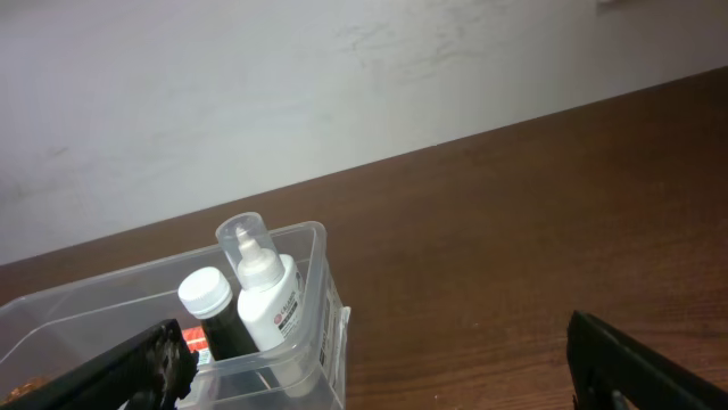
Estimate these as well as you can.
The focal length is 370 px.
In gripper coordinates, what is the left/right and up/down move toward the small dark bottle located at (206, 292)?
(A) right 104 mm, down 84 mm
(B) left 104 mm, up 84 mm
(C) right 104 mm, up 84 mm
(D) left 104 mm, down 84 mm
(D) left 104 mm, down 84 mm
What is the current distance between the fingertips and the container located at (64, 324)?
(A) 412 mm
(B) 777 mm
(A) 412 mm
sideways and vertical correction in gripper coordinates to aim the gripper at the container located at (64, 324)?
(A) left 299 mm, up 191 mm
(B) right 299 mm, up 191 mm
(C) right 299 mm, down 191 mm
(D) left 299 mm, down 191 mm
(D) left 299 mm, down 191 mm
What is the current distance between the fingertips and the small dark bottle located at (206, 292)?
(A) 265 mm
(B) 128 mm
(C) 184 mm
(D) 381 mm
(C) 184 mm
